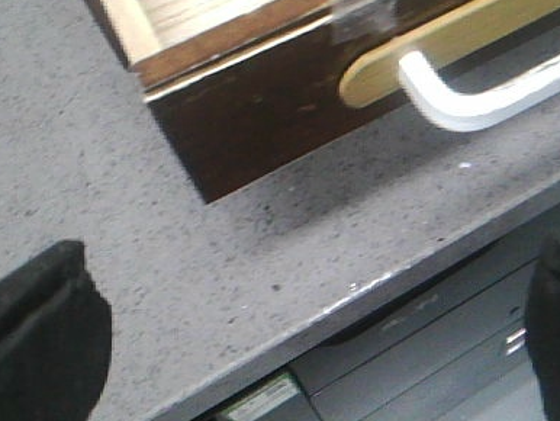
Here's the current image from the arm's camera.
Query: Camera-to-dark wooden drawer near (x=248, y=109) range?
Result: 20.9 cm.
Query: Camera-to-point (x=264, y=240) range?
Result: 36.5 cm.
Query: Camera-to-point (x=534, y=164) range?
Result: 35.6 cm.
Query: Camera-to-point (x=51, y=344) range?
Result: 9.5 cm.
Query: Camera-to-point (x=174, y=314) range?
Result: 35.9 cm.
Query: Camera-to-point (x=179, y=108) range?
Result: 19.2 cm.
